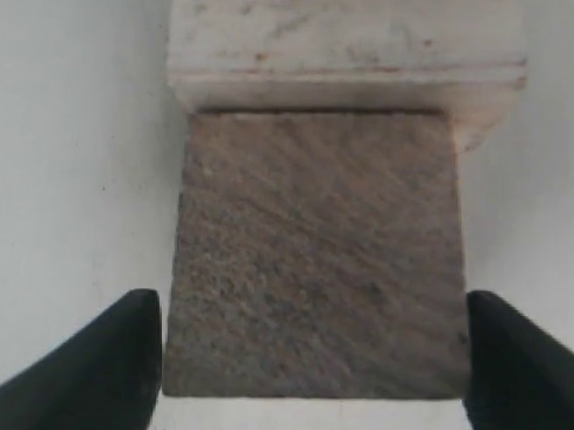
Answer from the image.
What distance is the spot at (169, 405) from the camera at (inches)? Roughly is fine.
6 inches.
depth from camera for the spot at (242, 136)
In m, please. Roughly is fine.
0.10 metres.
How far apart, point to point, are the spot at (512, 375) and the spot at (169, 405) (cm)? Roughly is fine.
8 centimetres.
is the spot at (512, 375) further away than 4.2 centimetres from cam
Yes.
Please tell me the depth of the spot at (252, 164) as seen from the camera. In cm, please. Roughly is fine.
10 centimetres.
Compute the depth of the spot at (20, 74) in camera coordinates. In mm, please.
164 millimetres.
